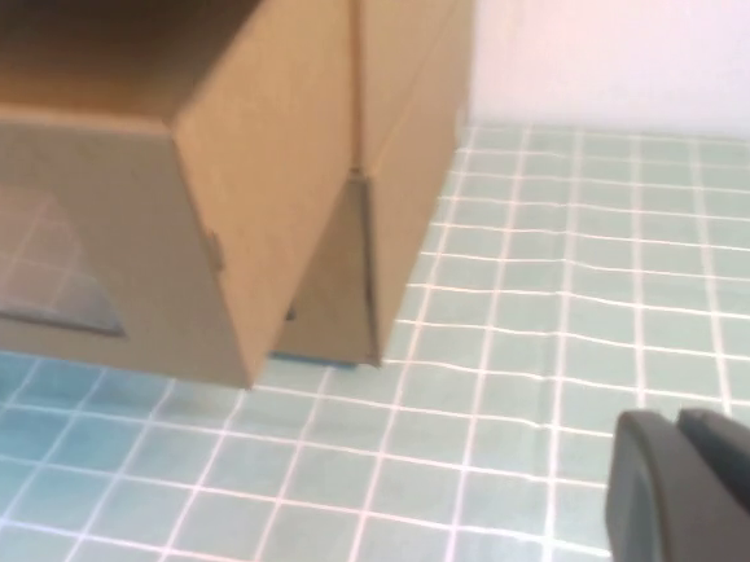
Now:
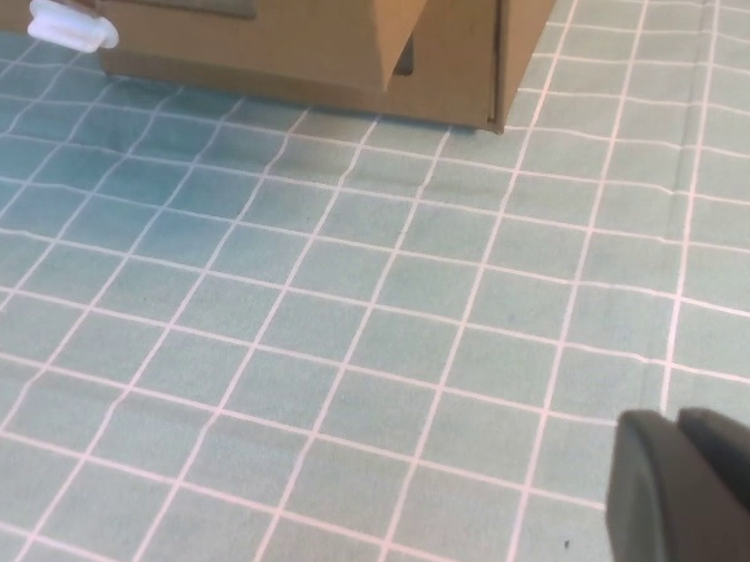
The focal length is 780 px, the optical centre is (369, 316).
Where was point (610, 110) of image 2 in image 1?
[479, 341]
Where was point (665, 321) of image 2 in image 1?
out of view
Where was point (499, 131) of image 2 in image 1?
[378, 365]
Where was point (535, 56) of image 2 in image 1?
[410, 286]
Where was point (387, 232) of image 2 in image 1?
[271, 479]
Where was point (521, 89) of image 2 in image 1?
[398, 321]
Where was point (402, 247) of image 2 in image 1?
[285, 496]
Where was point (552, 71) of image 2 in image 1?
[426, 302]
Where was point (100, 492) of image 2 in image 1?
out of view
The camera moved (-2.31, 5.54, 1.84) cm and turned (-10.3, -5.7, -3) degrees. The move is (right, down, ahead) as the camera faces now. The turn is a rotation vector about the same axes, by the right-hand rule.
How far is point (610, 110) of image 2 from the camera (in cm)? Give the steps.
Same point in image 1: (479, 341)
Lens distortion: small
Corrected for the turn = (479, 341) rotated by (10.3, 5.7, 3) degrees = (563, 207)
Parallax in y = 207 - 110 = 97 px
Pixels from centre = 207 - 316 = -109 px
Depth = (focal length * move down - pixels from centre * move ahead) / parallax = (780 * 5.54 - (-109) * 1.84) / 97 = (4321.2 - (-200.56)) / 97 = 4521.76 / 97 = 46.6 cm
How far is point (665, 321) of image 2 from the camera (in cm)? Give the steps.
Same point in image 1: out of view, so can't triangulate
Depth ~ 36.9 cm
